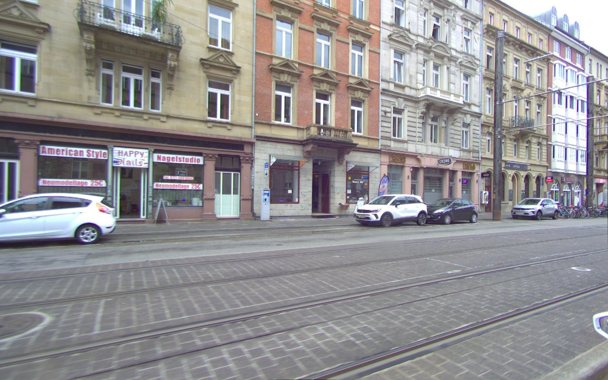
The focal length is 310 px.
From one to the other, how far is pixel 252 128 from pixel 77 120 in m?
7.61

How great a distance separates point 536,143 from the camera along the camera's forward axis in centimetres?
3263

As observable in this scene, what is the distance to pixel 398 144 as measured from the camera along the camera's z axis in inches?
875

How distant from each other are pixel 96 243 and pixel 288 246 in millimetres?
5627

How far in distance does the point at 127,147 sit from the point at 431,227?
45.8ft

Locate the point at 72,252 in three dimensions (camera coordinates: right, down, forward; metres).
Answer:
(-5.70, 1.40, 7.61)

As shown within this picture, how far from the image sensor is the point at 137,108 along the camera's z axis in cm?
1397

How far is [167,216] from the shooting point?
48.1 feet

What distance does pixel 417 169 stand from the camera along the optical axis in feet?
76.7

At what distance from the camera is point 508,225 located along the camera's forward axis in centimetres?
1570

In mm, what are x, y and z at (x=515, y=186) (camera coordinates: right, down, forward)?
(20453, -586, 30514)

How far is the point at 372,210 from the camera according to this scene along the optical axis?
1500 cm

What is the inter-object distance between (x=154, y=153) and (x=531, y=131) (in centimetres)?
3419

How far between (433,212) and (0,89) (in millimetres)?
20099

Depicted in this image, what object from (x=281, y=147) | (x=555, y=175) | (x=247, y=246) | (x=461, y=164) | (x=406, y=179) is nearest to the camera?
(x=247, y=246)

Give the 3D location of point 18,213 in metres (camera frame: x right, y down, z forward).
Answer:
(-7.79, 0.54, 8.43)

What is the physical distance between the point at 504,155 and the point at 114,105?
102 feet

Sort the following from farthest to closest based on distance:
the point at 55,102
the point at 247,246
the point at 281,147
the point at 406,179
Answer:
the point at 406,179 → the point at 281,147 → the point at 55,102 → the point at 247,246

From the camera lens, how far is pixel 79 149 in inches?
510

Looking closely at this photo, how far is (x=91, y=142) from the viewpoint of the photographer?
1315 centimetres

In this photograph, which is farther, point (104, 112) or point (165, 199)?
point (165, 199)

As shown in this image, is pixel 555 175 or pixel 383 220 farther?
pixel 555 175
